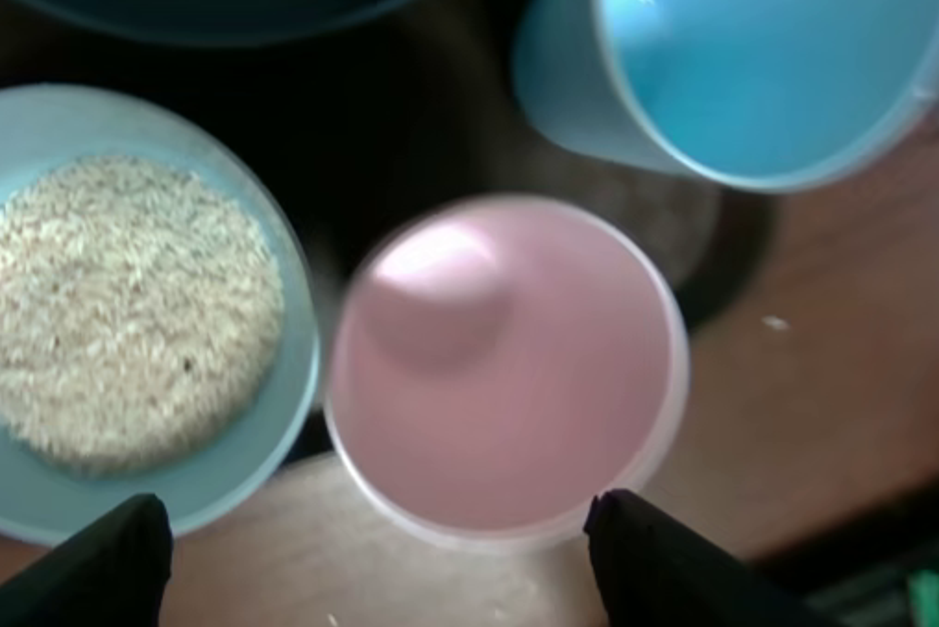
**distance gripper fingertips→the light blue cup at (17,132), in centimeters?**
12.9

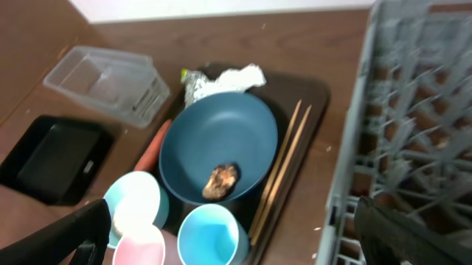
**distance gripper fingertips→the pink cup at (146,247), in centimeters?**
29.2

